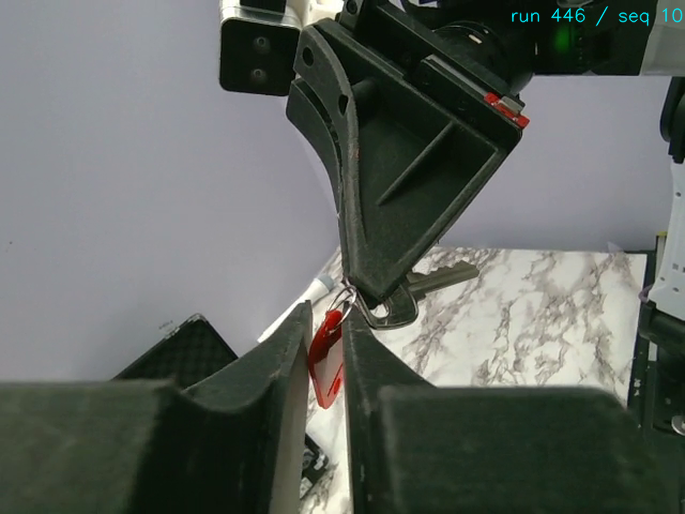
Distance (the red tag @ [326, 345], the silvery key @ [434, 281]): 4.5 cm
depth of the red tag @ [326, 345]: 13.4 cm
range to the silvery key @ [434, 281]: 15.0 cm
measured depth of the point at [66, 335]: 67.9 cm
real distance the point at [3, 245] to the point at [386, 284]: 70.3 cm
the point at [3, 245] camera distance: 61.0 cm
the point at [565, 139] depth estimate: 75.0 cm
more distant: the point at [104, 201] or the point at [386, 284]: The point at [104, 201]
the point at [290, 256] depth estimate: 106.8 cm
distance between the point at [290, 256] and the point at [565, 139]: 65.7 cm
